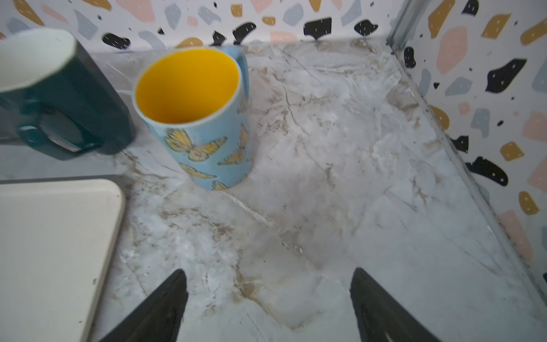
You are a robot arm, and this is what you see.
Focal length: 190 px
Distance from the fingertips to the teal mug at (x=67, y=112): 24cm.
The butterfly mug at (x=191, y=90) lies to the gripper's left.
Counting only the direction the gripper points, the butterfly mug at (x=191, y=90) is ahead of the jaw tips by 14cm.
